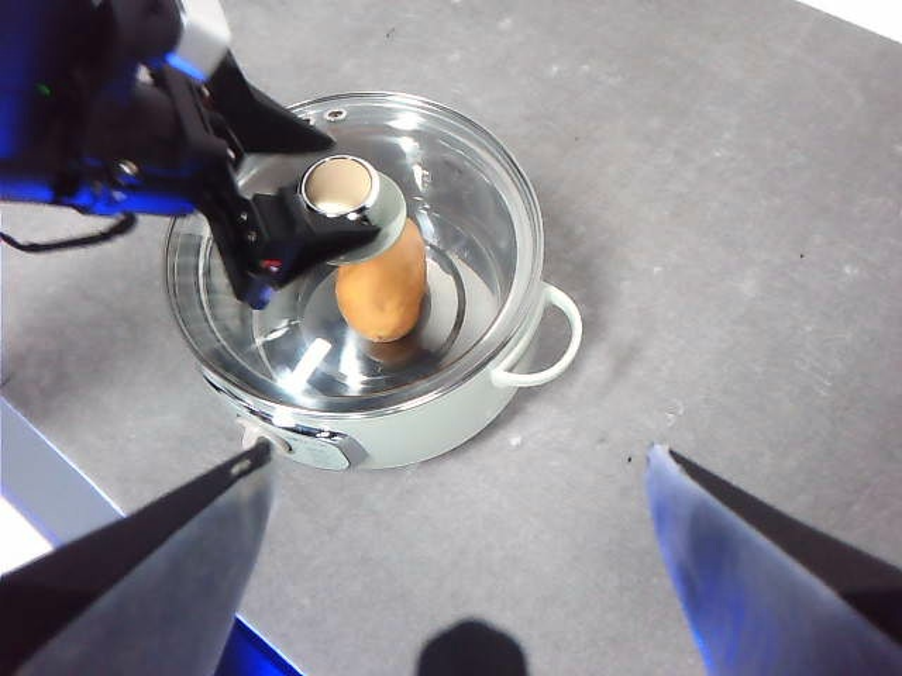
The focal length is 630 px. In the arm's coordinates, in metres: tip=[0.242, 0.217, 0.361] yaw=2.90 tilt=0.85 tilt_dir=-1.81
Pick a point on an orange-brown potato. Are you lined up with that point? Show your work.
Orange-brown potato: at (382, 289)
Where the gripper would land, going straight down: (455, 605)
Error right in the picture ≈ -0.052 m
Error up in the picture ≈ 0.188 m
Picture right, in the arm's axes = (cos(yaw), sin(yaw)) = (cos(2.90), sin(2.90)) = (-0.971, 0.239)
Picture up, in the arm's axes = (-sin(yaw), cos(yaw)) = (-0.239, -0.971)
Move = error right · picture right + error up · picture up = -0.052 · (-0.971, 0.239) + 0.188 · (-0.239, -0.971) = (0.006, -0.195) m
Target = tip + move = (0.242, 0.217) + (0.006, -0.195) = (0.248, 0.022) m
Length of the move = √(0.006² + (-0.195)²) = 0.195 m
Lined up (within 0.02 m)? 0.195 ≥ 0.02, so no
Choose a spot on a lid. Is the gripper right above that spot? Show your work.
Lid: at (465, 182)
Where the gripper would land, going straight down: (455, 605)
Error right in the picture ≈ 0.003 m
Error up in the picture ≈ 0.267 m
Picture right, in the arm's axes = (cos(yaw), sin(yaw)) = (cos(2.90), sin(2.90)) = (-0.971, 0.239)
Picture up, in the arm's axes = (-sin(yaw), cos(yaw)) = (-0.239, -0.971)
Move = error right · picture right + error up · picture up = 0.003 · (-0.971, 0.239) + 0.267 · (-0.239, -0.971) = (-0.067, -0.259) m
Target = tip + move = (0.242, 0.217) + (-0.067, -0.259) = (0.175, -0.042) m
Length of the move = √((-0.067)² + (-0.259)²) = 0.268 m
Lined up (within 0.02 m)? 0.268 ≥ 0.02, so no
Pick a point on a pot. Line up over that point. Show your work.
Pot: at (422, 431)
Where the gripper would land, going straight down: (455, 605)
Error right in the picture ≈ -0.022 m
Error up in the picture ≈ 0.092 m
Picture right, in the arm's axes = (cos(yaw), sin(yaw)) = (cos(2.90), sin(2.90)) = (-0.971, 0.239)
Picture up, in the arm's axes = (-sin(yaw), cos(yaw)) = (-0.239, -0.971)
Move = error right · picture right + error up · picture up = -0.022 · (-0.971, 0.239) + 0.092 · (-0.239, -0.971) = (-0.001, -0.095) m
Target = tip + move = (0.242, 0.217) + (-0.001, -0.095) = (0.241, 0.122) m
Length of the move = √((-0.001)² + (-0.095)²) = 0.095 m
Lined up before the move (within 0.02 m)? 0.095 ≥ 0.02, so no
